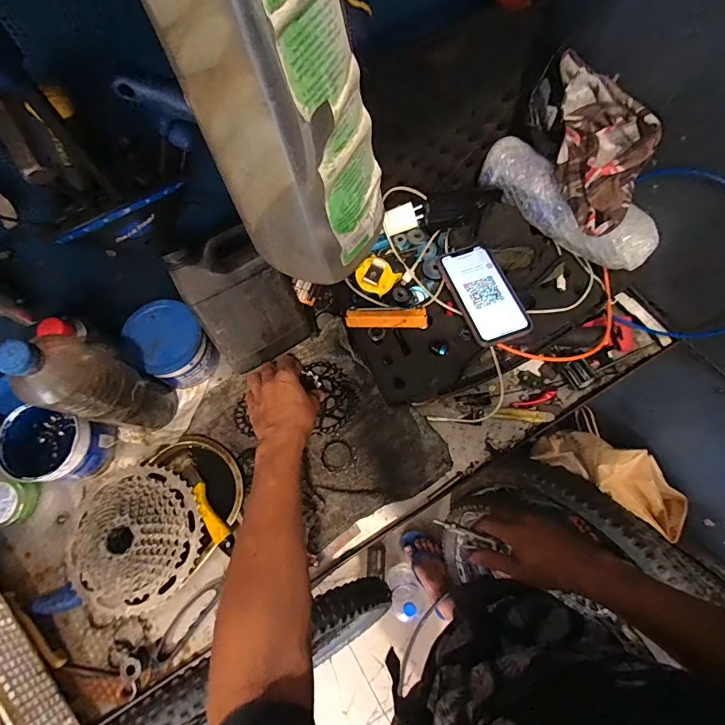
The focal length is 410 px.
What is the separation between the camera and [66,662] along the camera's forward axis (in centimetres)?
51.1

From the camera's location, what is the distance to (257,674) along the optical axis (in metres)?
0.290

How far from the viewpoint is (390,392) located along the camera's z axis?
552mm

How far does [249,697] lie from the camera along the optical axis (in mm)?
279

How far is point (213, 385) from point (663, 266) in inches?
26.04

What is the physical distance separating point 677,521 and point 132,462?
0.960m

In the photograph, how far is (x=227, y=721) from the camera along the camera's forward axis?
268 millimetres

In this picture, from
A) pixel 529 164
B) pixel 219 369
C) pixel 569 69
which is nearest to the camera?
pixel 569 69

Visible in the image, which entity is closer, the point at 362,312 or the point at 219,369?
the point at 362,312

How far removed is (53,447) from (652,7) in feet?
2.930

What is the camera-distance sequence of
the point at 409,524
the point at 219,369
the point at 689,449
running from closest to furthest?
the point at 219,369, the point at 689,449, the point at 409,524

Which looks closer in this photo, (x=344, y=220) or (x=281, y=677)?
(x=344, y=220)

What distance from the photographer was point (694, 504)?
0.767m

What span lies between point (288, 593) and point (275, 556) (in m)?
0.031

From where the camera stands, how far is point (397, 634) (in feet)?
4.132

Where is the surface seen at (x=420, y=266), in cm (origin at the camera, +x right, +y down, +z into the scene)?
(8.5, -14.1, 60.6)

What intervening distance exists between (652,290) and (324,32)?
25.31 inches

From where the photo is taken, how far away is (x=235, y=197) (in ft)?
0.581

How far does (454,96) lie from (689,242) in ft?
1.138

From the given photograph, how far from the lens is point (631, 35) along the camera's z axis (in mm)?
468

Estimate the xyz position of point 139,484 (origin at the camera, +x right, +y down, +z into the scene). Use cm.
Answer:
(-29.8, 16.3, 55.2)

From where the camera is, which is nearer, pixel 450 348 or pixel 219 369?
pixel 450 348

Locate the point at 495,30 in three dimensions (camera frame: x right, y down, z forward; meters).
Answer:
(0.152, -0.379, 0.473)
